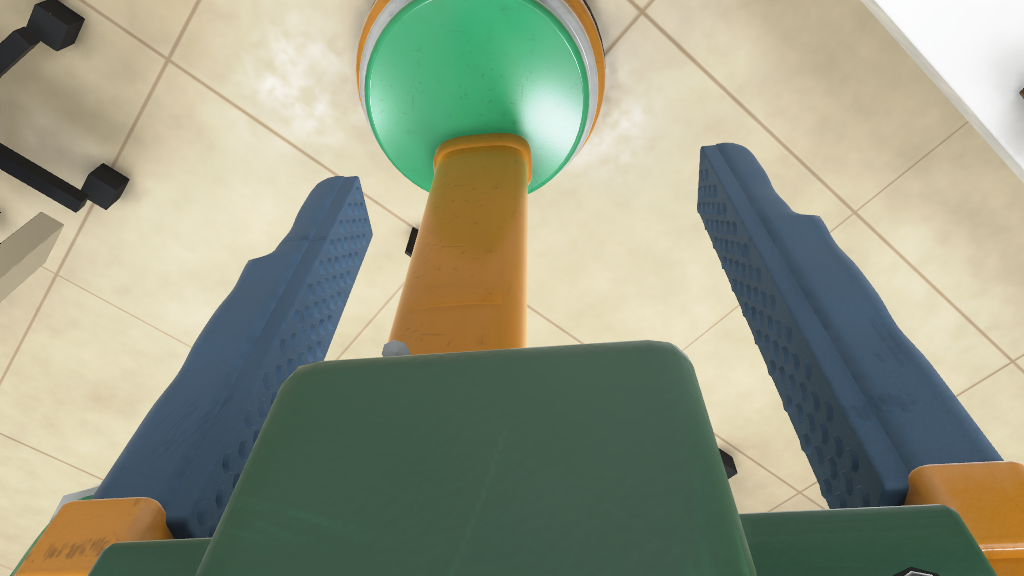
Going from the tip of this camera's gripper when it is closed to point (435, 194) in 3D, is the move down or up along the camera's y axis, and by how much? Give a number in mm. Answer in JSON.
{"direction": "up", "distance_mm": 106}

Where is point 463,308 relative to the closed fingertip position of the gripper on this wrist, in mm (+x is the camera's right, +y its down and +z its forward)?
(-54, 44, 530)

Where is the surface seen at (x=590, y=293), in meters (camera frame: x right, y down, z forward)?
(0.172, 0.012, 1.493)

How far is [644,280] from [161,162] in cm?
101.1

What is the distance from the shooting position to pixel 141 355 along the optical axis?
5.319ft

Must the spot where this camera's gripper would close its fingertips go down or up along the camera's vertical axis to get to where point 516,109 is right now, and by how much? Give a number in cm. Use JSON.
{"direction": "up", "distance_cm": 25.4}

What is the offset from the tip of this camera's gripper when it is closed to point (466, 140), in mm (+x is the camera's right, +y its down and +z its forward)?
(-76, -208, 902)

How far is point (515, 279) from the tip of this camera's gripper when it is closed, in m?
0.586

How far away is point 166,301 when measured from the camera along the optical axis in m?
1.531

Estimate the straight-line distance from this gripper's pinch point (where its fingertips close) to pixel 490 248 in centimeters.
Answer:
62.9

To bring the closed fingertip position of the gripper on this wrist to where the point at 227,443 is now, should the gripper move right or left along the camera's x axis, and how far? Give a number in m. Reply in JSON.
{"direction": "left", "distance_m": 0.043}

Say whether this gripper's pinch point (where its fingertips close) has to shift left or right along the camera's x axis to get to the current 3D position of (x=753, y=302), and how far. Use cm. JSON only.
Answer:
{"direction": "right", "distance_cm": 4.0}

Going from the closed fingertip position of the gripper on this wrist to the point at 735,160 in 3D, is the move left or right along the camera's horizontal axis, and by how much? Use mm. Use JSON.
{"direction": "right", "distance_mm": 44}

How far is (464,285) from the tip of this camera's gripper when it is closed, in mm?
569

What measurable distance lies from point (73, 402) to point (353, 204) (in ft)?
6.259

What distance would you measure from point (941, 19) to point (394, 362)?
1.798ft

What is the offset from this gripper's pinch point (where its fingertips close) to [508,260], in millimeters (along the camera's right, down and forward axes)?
(-8, -8, 611)

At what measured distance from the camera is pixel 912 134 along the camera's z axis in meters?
1.276

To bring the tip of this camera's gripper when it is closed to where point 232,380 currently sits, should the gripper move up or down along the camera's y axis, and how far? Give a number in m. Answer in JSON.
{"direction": "down", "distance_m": 0.037}

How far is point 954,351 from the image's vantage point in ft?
5.113
